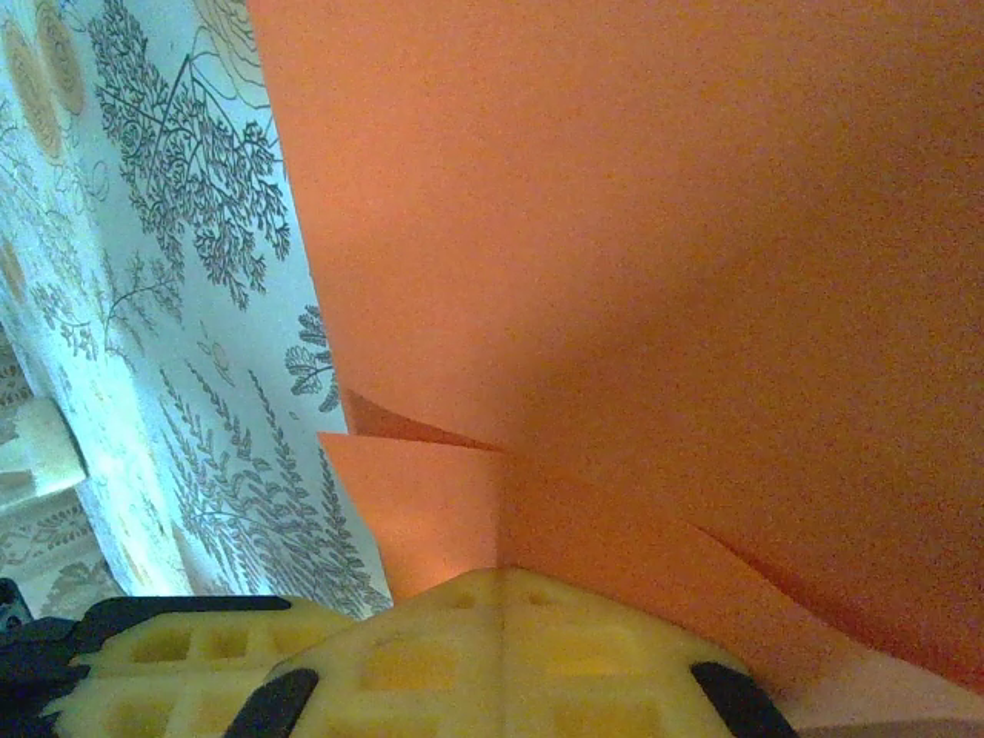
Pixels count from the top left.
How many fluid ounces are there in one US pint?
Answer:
16 US fluid ounces
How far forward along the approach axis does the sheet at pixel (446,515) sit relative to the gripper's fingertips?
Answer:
0.010 meters
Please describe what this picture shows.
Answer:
A yellow and black gripper is positioned against a large, partly cut or torn orange sheet, beside a pale surface printed with plant drawings.
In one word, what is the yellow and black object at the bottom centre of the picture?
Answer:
Gripper
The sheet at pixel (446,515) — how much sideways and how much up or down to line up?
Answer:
Left: 0.009 meters, then up: 0.008 meters
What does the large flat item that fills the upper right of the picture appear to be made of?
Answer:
It appears to be made of paper or thin card.
